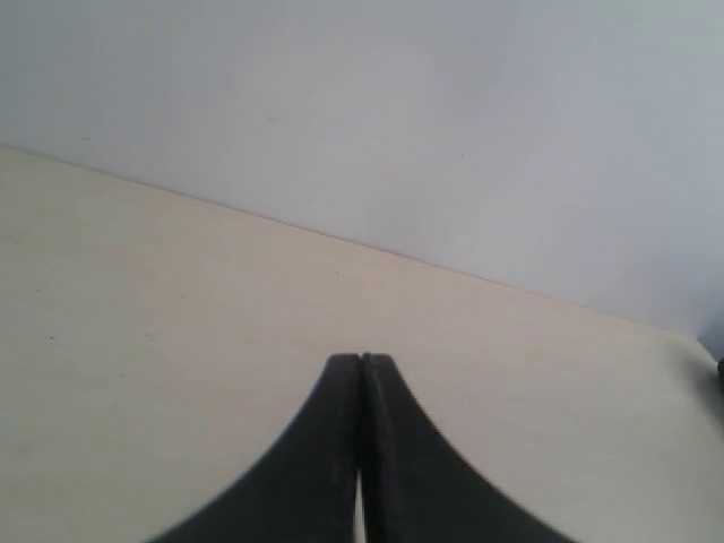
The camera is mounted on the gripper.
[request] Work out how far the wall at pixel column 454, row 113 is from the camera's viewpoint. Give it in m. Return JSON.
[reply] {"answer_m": 0.651}
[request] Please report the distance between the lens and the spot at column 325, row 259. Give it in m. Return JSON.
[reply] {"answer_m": 0.660}
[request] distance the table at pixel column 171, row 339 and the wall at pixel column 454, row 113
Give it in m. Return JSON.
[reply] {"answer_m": 0.400}
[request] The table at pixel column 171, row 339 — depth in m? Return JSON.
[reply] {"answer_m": 0.464}
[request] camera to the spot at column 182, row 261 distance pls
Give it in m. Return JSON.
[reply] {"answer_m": 0.546}
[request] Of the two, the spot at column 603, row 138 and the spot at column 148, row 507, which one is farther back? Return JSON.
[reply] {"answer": "spot at column 603, row 138"}
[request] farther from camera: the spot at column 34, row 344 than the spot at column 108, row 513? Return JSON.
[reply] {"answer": true}
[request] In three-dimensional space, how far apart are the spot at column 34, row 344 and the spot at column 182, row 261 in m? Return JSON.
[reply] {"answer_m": 0.162}
